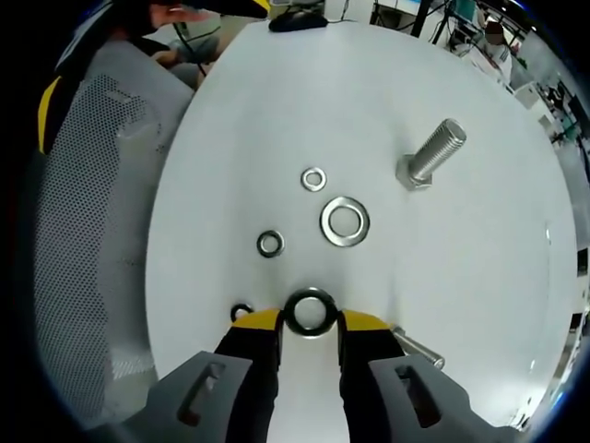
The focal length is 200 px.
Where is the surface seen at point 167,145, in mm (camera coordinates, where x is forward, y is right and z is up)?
(160, -144, 86)

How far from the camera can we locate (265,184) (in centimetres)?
14.1

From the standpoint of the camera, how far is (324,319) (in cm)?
11.8

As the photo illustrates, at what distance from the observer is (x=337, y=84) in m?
0.167

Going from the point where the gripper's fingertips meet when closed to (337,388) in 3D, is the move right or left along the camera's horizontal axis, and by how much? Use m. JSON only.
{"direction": "right", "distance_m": 0.022}

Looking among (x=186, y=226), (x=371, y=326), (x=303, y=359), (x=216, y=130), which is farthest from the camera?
(x=216, y=130)

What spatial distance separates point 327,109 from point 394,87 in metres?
0.100

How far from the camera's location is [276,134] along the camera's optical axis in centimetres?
15.2

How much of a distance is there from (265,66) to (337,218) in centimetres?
20.8

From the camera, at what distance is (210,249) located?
13.1 centimetres

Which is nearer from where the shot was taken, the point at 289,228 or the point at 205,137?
the point at 289,228

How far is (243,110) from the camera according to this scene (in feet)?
0.527

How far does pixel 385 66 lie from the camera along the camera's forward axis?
0.179 meters

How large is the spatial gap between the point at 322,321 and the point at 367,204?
3.44 inches

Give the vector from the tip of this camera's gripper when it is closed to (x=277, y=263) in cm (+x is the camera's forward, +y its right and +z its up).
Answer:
(0.3, -2.1, 3.6)

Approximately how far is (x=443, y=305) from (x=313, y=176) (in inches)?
5.74

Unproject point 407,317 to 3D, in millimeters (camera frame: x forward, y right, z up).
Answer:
(116, 76, -67)

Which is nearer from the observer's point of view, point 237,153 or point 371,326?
point 371,326

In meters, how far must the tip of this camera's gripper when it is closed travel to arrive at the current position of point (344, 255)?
0.048

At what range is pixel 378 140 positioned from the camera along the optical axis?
0.488ft

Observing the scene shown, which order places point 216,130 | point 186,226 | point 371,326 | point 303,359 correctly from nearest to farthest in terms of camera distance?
point 371,326 → point 303,359 → point 186,226 → point 216,130

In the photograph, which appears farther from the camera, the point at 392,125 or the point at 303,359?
the point at 392,125

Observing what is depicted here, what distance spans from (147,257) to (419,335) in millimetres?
232

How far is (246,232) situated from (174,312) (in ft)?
0.297

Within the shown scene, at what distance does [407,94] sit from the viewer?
0.165 m

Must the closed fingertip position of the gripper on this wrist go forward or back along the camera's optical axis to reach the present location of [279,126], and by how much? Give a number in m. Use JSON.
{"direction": "forward", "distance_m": 0.028}

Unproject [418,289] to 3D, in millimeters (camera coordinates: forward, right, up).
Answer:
(120, 85, -47)
